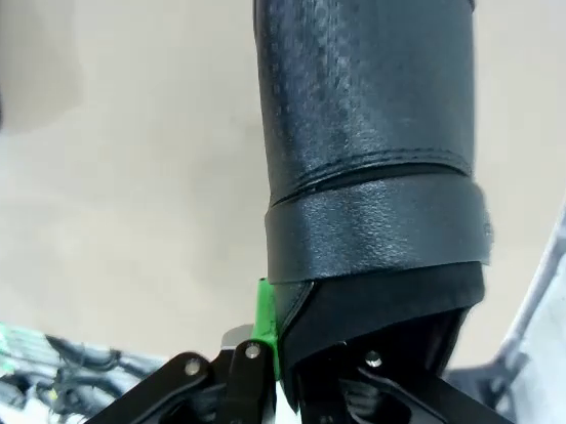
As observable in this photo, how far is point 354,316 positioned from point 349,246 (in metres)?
0.02

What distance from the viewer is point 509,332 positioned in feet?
1.18

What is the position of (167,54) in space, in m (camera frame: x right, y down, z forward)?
(-0.085, -0.117, 0.249)

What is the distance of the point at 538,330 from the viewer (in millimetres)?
1400

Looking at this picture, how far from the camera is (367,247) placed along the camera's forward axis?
3.15 inches

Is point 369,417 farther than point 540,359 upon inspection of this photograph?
No

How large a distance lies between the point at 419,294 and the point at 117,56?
272mm

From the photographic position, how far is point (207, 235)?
325 millimetres

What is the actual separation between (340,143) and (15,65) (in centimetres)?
32.5

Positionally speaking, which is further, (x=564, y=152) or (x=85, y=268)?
(x=85, y=268)

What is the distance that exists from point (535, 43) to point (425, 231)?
0.825 feet

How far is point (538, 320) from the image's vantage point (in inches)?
55.26

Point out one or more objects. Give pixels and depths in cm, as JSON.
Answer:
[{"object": "gripped shoe", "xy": [360, 119], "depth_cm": 8.4}]

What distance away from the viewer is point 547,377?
128.6 cm

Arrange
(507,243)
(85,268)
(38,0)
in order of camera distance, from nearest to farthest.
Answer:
(38,0), (507,243), (85,268)

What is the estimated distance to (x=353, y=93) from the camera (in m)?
0.09

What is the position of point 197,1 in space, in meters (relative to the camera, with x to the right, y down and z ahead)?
(-0.060, -0.149, 0.228)

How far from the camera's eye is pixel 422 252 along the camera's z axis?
0.257 ft
